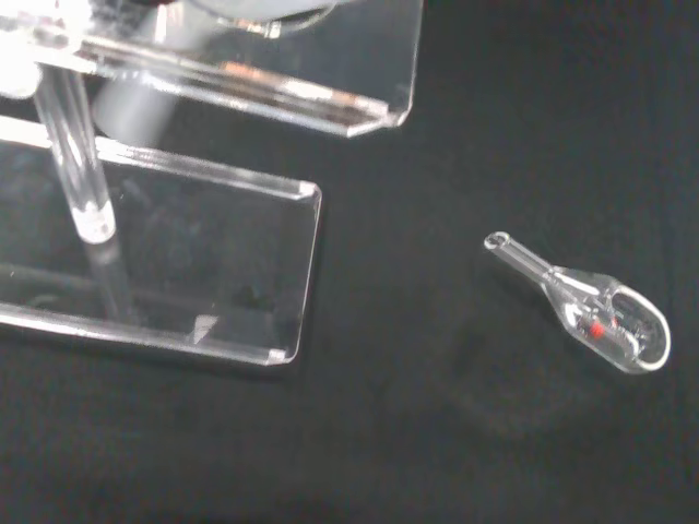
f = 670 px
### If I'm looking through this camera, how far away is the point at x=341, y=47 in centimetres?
about 15.8 cm

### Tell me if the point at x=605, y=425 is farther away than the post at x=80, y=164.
yes

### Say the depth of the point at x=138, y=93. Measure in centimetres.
about 34.9 cm

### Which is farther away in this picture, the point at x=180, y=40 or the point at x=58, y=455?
the point at x=58, y=455

